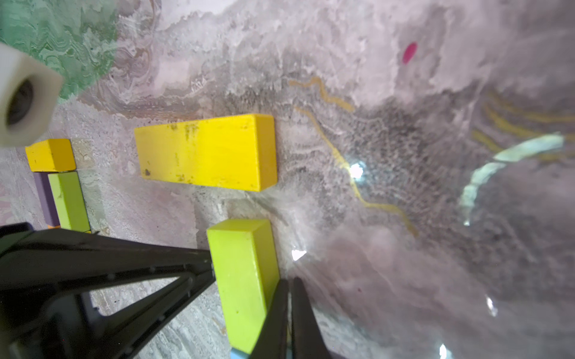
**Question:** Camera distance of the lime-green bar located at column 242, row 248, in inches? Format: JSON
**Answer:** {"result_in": 3.5}

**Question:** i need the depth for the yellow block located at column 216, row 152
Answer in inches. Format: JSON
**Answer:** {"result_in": 3.5}

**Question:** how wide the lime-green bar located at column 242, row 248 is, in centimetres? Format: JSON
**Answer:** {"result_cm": 3.2}

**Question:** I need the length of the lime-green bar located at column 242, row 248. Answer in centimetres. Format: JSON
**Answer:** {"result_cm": 4.6}

